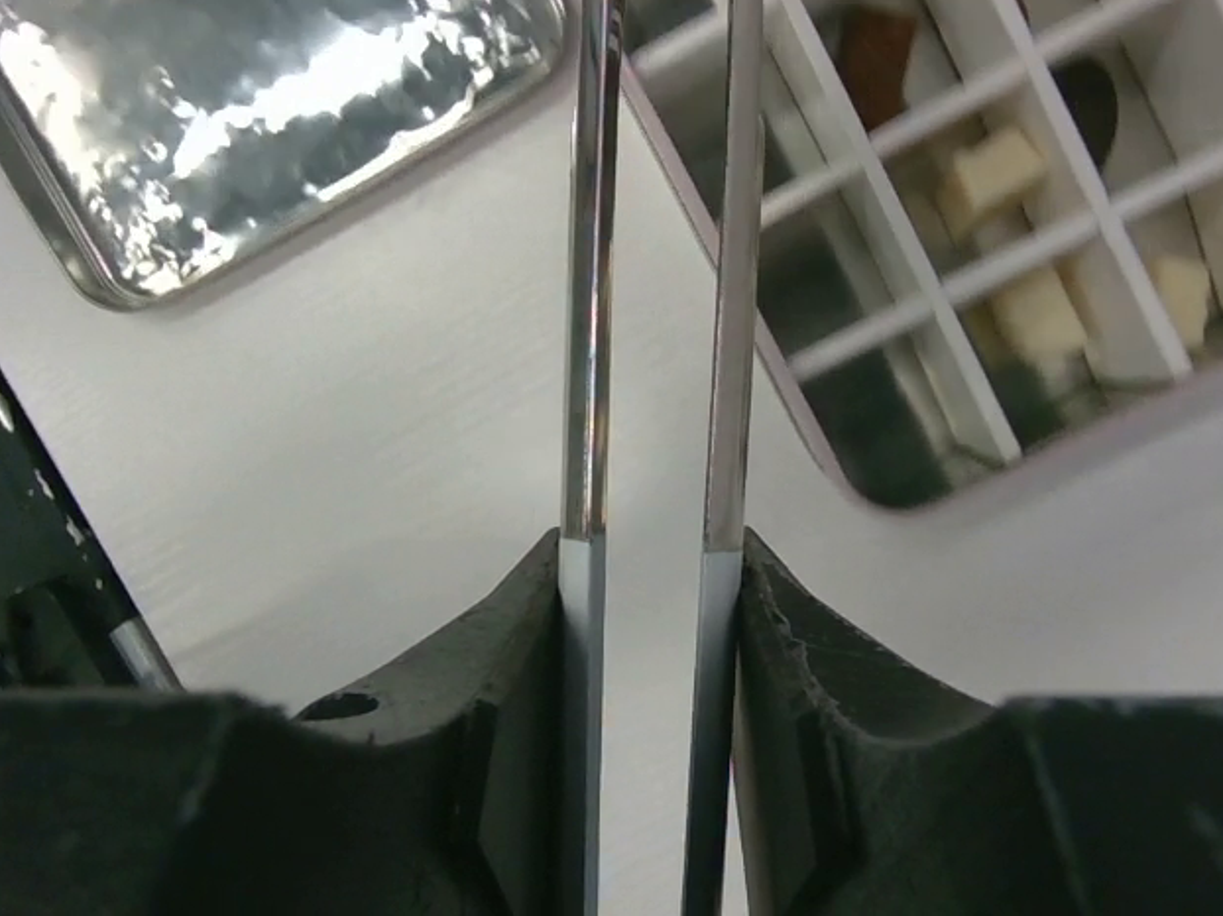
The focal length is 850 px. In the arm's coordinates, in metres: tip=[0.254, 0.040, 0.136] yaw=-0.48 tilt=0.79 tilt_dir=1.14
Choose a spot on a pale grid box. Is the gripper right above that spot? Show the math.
Pale grid box: pixel (1180, 366)
Spot straight below the gripper: (673, 458)
Error right in the image ≈ 0.130 m
Error up in the image ≈ 0.030 m
Image right, in the arm's axes = (cos(yaw), sin(yaw)) = (cos(-0.48), sin(-0.48)) = (0.887, -0.462)
Image up, in the arm's axes = (-sin(yaw), cos(yaw)) = (0.462, 0.887)
Move = error right * image right + error up * image up = 0.130 * (0.887, -0.462) + 0.030 * (0.462, 0.887) = (0.129, -0.033) m
New position = tip + move = (0.254, 0.040) + (0.129, -0.033) = (0.383, 0.007) m
Length of the move = sqrt(0.129^2 + (-0.033)^2) = 0.133 m
Lined up (within 0.02 m)? 0.133 >= 0.02, so no
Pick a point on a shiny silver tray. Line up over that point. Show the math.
Shiny silver tray: pixel (223, 91)
Spot straight below the gripper: (673, 458)
Error right in the image ≈ -0.146 m
Error up in the image ≈ 0.119 m
Image right, in the arm's axes = (cos(yaw), sin(yaw)) = (cos(-0.48), sin(-0.48)) = (0.887, -0.462)
Image up, in the arm's axes = (-sin(yaw), cos(yaw)) = (0.462, 0.887)
Move = error right * image right + error up * image up = -0.146 * (0.887, -0.462) + 0.119 * (0.462, 0.887) = (-0.075, 0.173) m
New position = tip + move = (0.254, 0.040) + (-0.075, 0.173) = (0.179, 0.213) m
Length of the move = sqrt((-0.075)^2 + 0.173^2) = 0.189 m
Lined up to begin with (within 0.02 m)? 0.189 >= 0.02, so no
